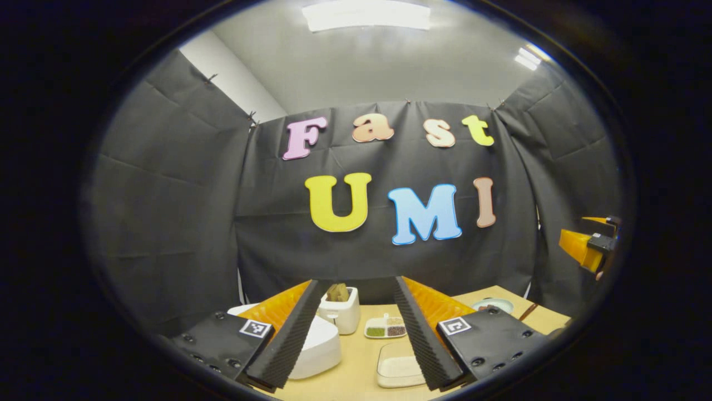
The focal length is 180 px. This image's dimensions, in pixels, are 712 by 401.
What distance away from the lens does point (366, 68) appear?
1.792 metres

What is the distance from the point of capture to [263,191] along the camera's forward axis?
1009 millimetres

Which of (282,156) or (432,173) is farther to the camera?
(282,156)

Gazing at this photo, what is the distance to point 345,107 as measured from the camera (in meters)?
1.139

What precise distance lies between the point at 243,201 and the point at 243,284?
2.123 ft

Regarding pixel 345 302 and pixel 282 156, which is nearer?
pixel 345 302

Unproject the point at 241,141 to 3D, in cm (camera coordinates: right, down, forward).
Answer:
(-90.1, -54.2, 109.6)

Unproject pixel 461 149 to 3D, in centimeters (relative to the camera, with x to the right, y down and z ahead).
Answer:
(63.0, -36.2, 88.3)

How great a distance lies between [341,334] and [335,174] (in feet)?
2.970

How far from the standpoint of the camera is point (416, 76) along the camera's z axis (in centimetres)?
169.3

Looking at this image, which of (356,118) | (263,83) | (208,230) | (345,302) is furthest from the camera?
(263,83)

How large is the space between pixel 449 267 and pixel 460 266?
6.7cm

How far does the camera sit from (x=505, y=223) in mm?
763

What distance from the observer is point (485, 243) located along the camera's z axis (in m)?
0.777

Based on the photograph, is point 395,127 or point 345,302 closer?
point 345,302

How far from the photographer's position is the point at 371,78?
1969 mm

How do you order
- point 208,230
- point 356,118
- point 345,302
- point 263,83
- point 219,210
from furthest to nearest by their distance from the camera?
point 263,83 > point 356,118 > point 219,210 > point 208,230 > point 345,302

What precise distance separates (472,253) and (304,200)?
98.7 cm

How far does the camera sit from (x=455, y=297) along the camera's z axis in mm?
718

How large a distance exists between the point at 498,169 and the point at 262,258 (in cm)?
156.2

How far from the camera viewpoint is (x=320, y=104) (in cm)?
263.0

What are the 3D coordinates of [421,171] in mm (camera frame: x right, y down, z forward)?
(350, -194, 901)

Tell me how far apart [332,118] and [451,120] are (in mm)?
820
